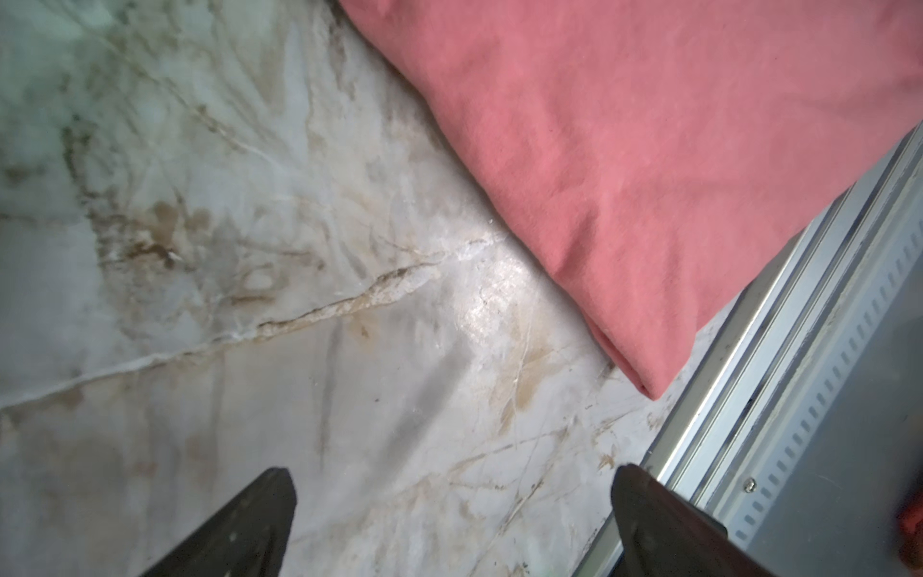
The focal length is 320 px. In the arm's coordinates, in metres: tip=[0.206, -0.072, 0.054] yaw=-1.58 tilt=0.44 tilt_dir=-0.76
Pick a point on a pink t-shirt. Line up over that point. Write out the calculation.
Pink t-shirt: pixel (648, 150)
Going straight down, the gripper lands at: (424, 406)
Error right in the image ≈ 0.094 m
Error up in the image ≈ 0.100 m
Image right, in the arm's axes = (cos(yaw), sin(yaw)) = (cos(-1.58), sin(-1.58)) = (-0.009, -1.000)
Image up, in the arm's axes = (-sin(yaw), cos(yaw)) = (1.000, -0.009)
Move = error right × image right + error up × image up = 0.094 × (-0.009, -1.000) + 0.100 × (1.000, -0.009) = (0.099, -0.095) m
Target = tip + move = (0.206, -0.072) + (0.099, -0.095) = (0.305, -0.167) m
Length of the move = √(0.099² + (-0.095)²) = 0.137 m
Lined up to begin with (within 0.02 m)? 0.137 ≥ 0.02, so no
